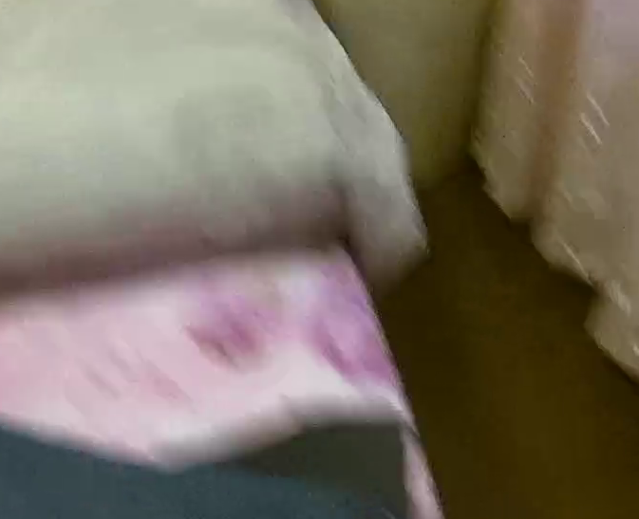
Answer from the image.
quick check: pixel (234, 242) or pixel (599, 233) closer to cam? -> Pixel (234, 242)
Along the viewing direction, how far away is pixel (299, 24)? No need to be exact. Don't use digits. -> Fifty-one centimetres
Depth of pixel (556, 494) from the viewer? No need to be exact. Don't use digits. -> Eighty-eight centimetres
